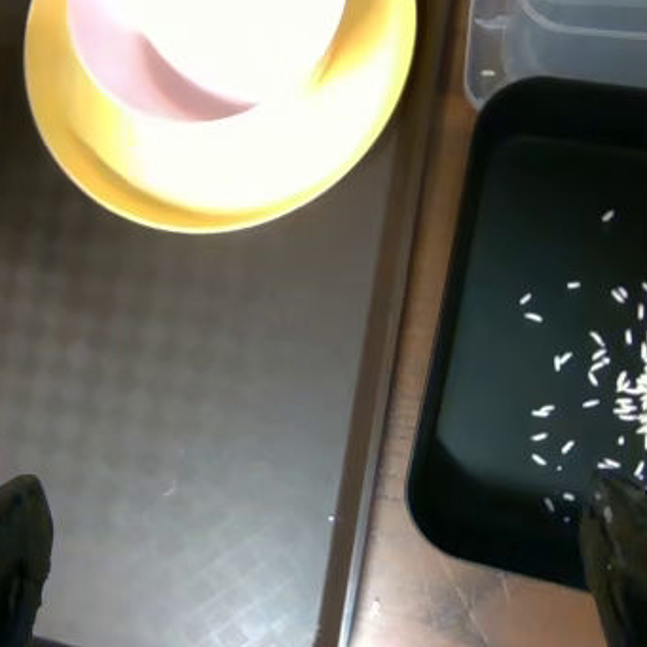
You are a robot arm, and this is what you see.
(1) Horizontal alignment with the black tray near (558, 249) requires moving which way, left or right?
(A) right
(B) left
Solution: A
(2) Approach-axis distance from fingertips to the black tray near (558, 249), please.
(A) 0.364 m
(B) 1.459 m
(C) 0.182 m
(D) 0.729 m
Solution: C
